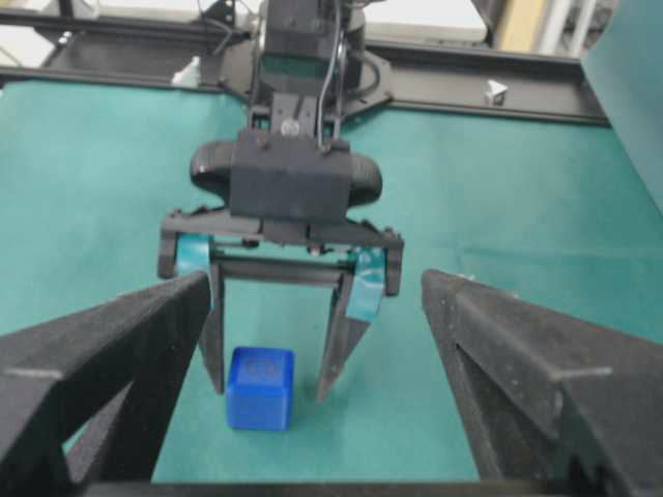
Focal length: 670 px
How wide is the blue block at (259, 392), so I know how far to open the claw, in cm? My estimate is 3.8cm.
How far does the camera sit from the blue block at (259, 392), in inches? Looks like 15.5in.
